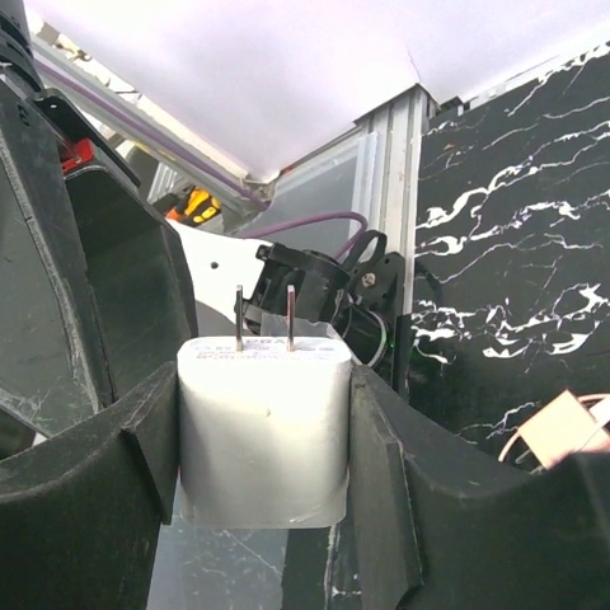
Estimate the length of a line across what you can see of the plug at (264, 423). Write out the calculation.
True size ≈ 4.6 cm
Edge pixels: (264, 337), (264, 528)
Size in pixels = 528 - 337 = 191 px
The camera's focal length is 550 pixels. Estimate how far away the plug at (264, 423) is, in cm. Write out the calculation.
Distance from the camera = focal length × true size / size in pixels = 550 × 4.6 / 191 = 13.2 cm
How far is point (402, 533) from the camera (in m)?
0.07
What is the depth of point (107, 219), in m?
0.18
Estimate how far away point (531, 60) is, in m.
0.57
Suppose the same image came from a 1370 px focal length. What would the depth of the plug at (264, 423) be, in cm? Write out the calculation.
Distance from the camera = focal length × true size / size in pixels = 1370 × 4.6 / 191 = 33.0 cm
